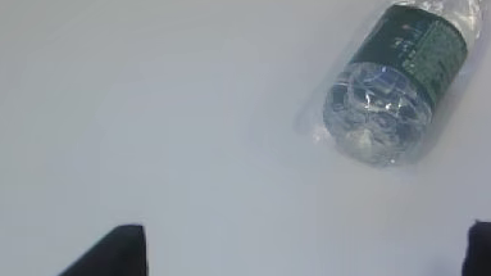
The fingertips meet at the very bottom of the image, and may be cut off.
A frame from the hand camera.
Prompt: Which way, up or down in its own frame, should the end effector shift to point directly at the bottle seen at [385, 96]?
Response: down

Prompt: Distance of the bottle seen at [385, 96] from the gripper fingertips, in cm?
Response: 23.6

